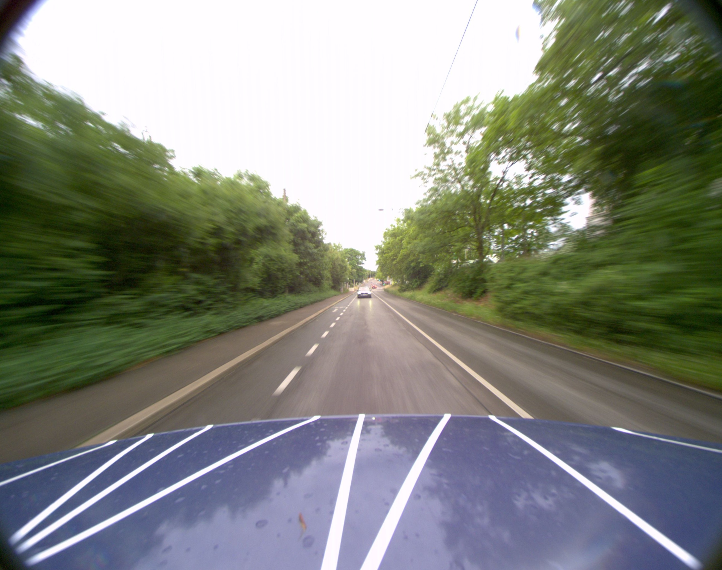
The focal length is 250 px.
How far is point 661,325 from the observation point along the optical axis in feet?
15.9

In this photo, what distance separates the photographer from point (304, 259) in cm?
1816

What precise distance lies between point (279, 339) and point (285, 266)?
6449 millimetres

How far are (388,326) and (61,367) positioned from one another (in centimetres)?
838

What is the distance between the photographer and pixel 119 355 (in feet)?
14.2

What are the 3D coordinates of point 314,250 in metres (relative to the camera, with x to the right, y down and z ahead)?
(-3.59, -2.79, 19.04)

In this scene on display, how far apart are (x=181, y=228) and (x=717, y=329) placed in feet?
33.8

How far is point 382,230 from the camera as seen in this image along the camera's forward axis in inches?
1645

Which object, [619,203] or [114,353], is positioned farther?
[619,203]

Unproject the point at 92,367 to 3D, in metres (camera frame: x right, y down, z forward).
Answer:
(-4.11, 1.21, 3.86)

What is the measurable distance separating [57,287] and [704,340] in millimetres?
11080

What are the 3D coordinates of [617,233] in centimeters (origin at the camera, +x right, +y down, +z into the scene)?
(892, -189, 887)

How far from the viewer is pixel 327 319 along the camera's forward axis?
12780mm

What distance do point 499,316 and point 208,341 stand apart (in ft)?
35.6

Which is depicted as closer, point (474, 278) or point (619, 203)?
point (619, 203)

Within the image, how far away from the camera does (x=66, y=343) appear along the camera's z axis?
4196 mm

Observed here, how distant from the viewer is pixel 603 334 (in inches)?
226

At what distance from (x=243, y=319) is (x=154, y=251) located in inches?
126

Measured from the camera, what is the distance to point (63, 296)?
4610mm

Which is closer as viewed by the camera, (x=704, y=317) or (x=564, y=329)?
(x=704, y=317)

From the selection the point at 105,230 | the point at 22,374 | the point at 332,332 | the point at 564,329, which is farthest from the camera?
the point at 332,332

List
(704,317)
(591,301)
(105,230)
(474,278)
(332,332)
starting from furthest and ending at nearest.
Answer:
(474,278) → (332,332) → (591,301) → (105,230) → (704,317)

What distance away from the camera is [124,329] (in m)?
5.35
